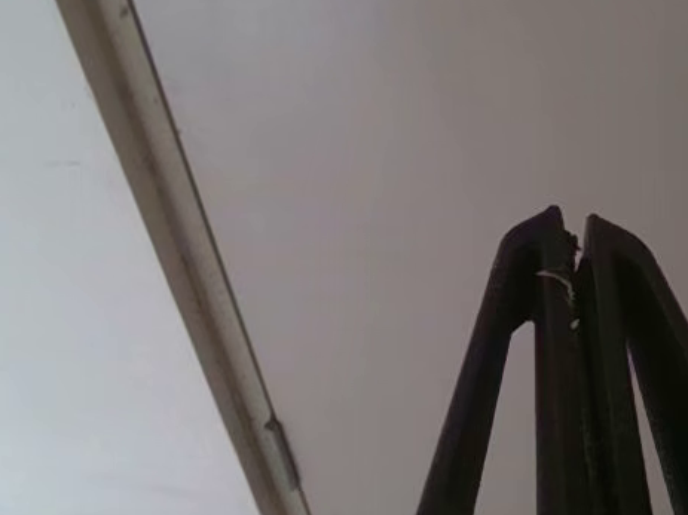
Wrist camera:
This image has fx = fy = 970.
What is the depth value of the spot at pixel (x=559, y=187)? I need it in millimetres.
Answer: 693 mm
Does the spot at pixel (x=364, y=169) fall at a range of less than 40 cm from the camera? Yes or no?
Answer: No
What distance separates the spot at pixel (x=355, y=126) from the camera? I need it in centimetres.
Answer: 70 cm
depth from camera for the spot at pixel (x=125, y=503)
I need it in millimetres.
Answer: 1045 mm
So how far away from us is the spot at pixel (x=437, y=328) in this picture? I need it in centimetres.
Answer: 82 cm
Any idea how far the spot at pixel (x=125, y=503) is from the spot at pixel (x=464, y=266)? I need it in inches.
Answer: 19 in
